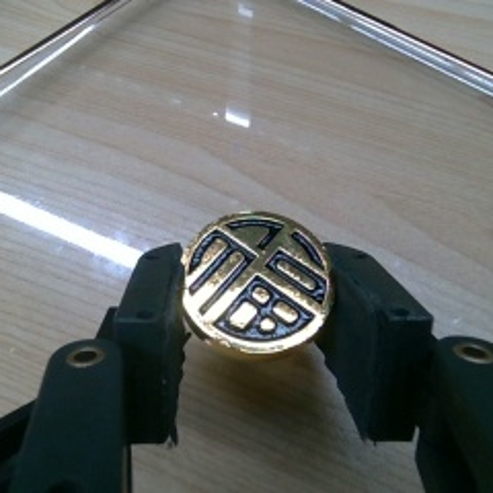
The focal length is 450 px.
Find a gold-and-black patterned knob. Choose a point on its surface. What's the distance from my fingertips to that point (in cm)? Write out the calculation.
Where the fingertips would meet: pixel (247, 280), depth ~ 11.2 cm
Gold-and-black patterned knob: pixel (257, 266), depth ~ 9.2 cm
Forward = object depth - fingertip depth = 9.2 - 11.2 = -2.0 cm
Right of the fingertips ~ 0.0 cm
Down from the fingertips ~ -0.4 cm
Distance = sqrt(forward**2 + right**2 + down**2) = sqrt((-2.0)**2 + 0.0**2 + (-0.4)**2) = 2.0 cm
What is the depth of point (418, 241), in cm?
13.5
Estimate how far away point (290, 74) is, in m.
0.170
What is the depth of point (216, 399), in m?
0.115
